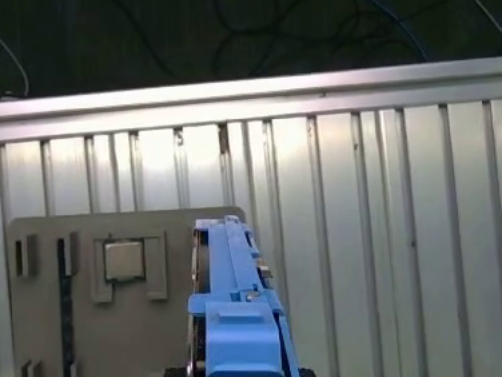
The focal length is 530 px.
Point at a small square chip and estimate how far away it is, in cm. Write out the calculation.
Position in the image: (123, 260)
Edges: (122, 241), (125, 281)
Apparent size = √((125 − 122)² + (281 − 241)²) = 40 px
Real size ≈ 3.4 cm
Depth = focal length × real size ÷ apparent size = 530 × 3.4 ÷ 40 = 45.0 cm
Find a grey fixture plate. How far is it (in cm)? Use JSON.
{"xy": [46, 324], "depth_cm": 46.1}
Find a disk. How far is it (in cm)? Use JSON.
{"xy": [238, 329], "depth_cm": 12.3}
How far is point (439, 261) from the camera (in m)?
0.48
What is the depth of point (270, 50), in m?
1.32
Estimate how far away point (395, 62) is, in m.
1.33
